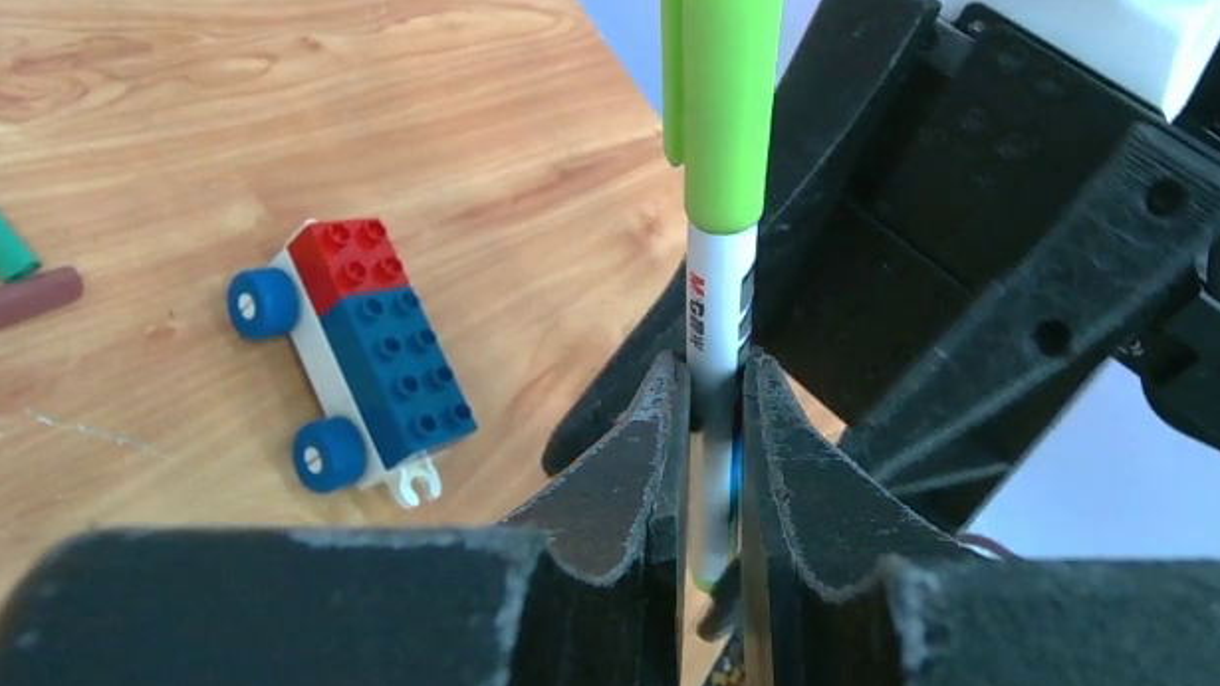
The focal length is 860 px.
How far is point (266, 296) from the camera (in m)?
0.314
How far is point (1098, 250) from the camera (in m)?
0.154
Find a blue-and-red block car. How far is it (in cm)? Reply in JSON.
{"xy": [330, 298], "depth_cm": 31.6}
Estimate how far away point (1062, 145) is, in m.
0.166
